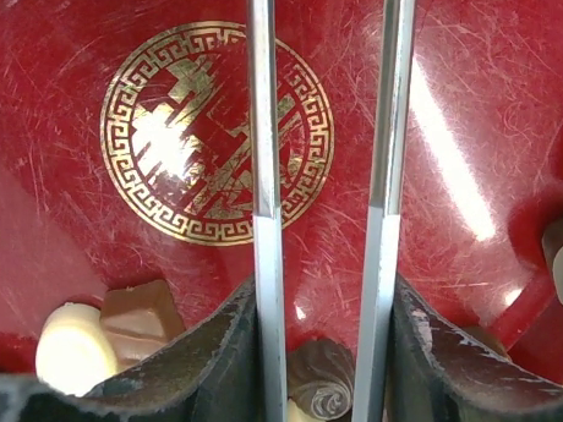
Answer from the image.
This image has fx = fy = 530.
d(pixel (366, 140), pixel (261, 379)) (cm) ... 9
estimated 3D distance, pixel (252, 383) to pixel (513, 121) (cm) ... 12
pixel (261, 379)/pixel (366, 140) farther from lens ... pixel (366, 140)
